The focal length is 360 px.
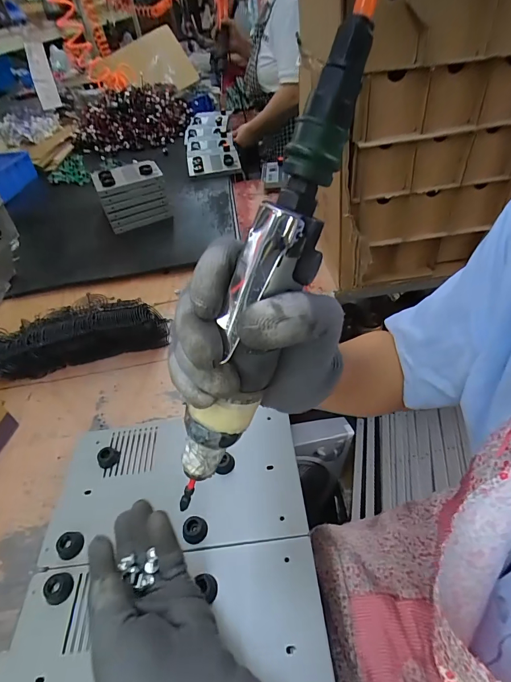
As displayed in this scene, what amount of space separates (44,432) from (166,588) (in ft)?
1.05

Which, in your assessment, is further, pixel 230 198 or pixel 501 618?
pixel 230 198

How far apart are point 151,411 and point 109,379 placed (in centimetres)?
9.4

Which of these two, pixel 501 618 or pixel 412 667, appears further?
pixel 412 667

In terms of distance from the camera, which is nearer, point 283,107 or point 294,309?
point 294,309

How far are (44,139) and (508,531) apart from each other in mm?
1528

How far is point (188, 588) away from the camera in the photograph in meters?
0.27

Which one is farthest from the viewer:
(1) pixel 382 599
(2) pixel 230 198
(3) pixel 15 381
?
(2) pixel 230 198

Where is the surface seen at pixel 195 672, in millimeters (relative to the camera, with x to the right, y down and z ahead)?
(-35, 195, 212)

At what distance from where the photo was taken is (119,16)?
132.0 cm

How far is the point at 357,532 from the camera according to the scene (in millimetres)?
477

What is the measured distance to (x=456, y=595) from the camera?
209 millimetres

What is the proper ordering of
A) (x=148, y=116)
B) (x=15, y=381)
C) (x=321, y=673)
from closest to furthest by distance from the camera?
(x=321, y=673) < (x=15, y=381) < (x=148, y=116)

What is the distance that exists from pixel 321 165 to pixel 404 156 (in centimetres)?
43.2

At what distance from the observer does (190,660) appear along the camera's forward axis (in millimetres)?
217

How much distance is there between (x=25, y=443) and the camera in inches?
19.05

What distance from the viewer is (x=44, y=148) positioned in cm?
114.2

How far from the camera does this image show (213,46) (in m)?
1.51

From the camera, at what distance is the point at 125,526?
11.96 inches

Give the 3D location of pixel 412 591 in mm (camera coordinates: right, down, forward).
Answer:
(156, 248, 357)

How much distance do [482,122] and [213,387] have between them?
0.56 metres

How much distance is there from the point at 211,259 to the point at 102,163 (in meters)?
1.12

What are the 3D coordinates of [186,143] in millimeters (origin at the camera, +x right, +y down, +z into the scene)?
(-212, -610, 1113)
